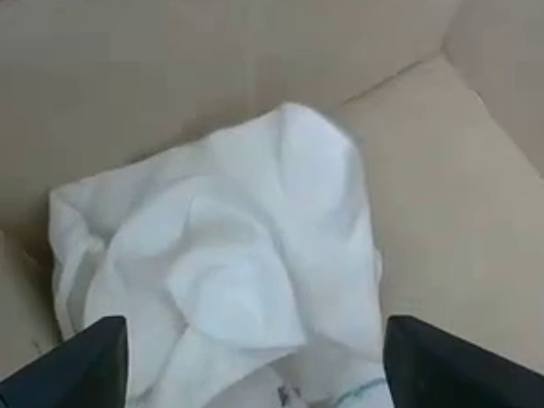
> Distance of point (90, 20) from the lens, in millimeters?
Its depth is about 170 mm.
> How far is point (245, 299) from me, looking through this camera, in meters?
I'd say 0.240 m.
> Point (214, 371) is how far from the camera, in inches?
Its depth is about 8.9 in.
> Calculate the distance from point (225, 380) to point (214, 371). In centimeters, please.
Approximately 0.6 cm.
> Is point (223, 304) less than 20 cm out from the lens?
No
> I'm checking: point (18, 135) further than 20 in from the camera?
No
